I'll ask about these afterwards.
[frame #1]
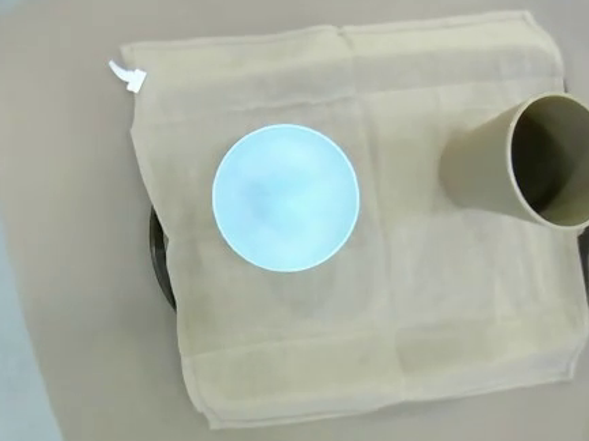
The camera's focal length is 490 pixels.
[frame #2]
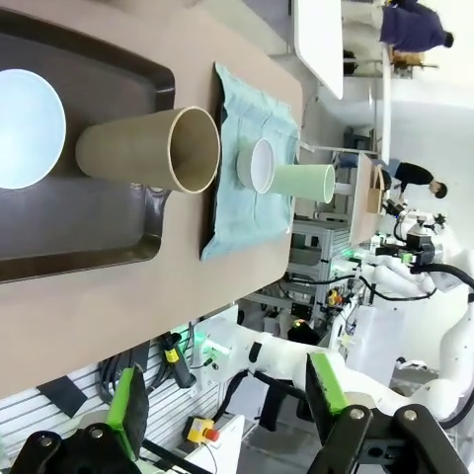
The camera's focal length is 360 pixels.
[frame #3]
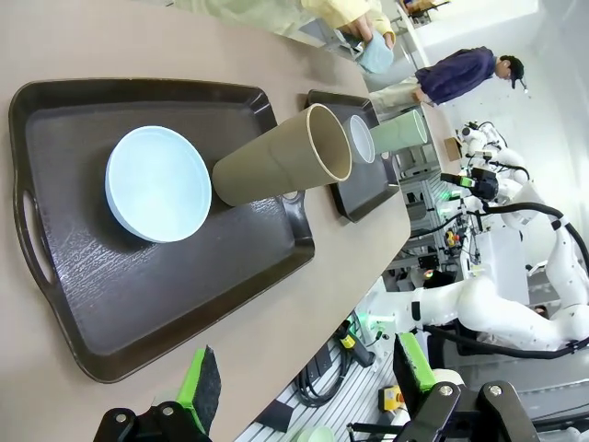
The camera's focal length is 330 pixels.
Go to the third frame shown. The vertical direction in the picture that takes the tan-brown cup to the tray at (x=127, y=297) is down.
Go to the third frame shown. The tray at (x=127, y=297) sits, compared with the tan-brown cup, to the left in the photo.
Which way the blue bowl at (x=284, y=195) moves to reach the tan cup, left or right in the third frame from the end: right.
